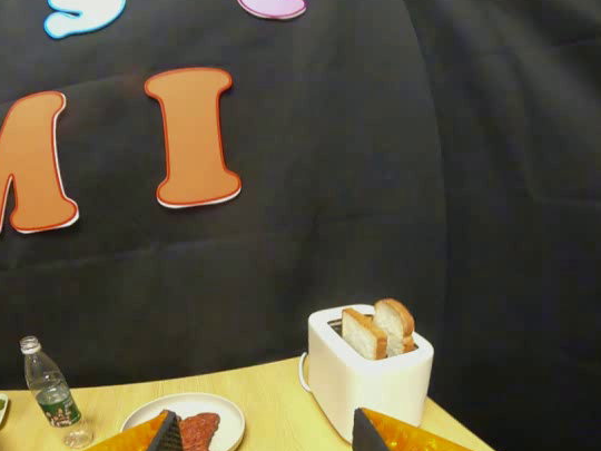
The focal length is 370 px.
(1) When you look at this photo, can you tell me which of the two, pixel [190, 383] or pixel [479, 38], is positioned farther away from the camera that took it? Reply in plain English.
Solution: That would be pixel [479, 38].
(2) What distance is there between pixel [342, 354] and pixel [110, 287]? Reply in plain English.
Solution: Straight line: 467mm.
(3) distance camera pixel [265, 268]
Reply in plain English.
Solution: Around 692mm.
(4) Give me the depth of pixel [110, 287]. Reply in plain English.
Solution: 604mm from the camera.
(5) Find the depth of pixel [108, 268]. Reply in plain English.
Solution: I'd say 600mm.
